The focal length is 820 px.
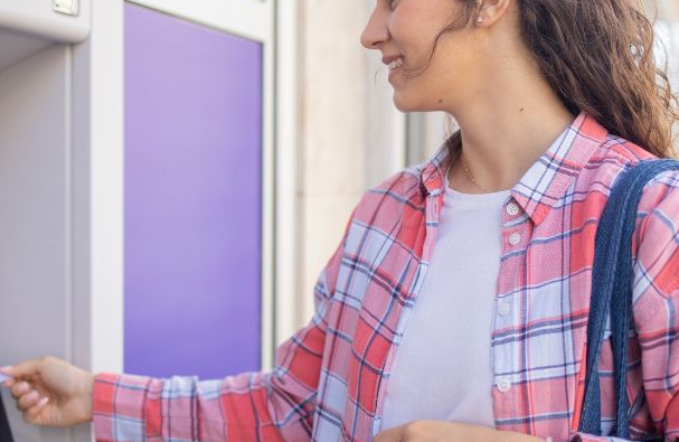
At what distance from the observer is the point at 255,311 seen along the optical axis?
2.13 meters

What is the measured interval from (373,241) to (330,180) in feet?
4.18

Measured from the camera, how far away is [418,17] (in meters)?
1.15

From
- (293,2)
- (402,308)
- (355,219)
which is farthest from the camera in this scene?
(293,2)

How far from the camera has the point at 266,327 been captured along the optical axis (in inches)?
86.0

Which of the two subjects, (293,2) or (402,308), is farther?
(293,2)

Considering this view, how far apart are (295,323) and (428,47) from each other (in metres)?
1.41

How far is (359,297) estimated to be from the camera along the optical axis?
1.24 meters

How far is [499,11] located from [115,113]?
22.5 inches

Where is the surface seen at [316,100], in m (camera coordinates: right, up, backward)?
(-0.07, 0.36, -2.43)

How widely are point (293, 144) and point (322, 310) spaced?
1067 mm

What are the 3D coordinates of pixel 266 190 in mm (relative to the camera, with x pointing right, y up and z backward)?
(-190, 79, -2154)

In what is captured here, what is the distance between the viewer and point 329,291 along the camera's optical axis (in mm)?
1339

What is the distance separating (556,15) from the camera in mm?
1154

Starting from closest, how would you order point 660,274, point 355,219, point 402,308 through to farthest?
1. point 660,274
2. point 402,308
3. point 355,219

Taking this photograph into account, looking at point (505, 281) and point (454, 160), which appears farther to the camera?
point (454, 160)

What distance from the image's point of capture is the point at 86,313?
121cm

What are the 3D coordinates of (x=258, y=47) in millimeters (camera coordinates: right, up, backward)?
(-204, 439, -2095)

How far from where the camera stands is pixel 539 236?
106 cm

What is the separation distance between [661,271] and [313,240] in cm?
154

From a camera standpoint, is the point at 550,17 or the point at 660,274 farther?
the point at 550,17

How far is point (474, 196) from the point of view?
3.84 feet

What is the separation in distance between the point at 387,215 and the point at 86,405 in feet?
1.78
